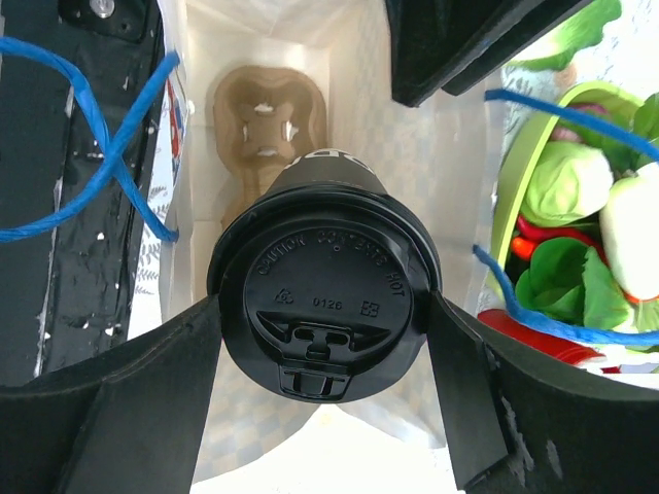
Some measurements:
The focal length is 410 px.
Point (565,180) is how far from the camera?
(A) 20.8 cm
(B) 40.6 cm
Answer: B
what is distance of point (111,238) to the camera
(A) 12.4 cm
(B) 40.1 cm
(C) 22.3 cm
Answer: B
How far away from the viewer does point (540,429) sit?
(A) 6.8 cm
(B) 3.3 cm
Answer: A
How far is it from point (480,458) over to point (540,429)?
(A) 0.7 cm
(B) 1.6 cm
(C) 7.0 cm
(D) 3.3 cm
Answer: D
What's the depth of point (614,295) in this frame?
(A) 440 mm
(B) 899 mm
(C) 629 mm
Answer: A
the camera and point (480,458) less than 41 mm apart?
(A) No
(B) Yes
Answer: A
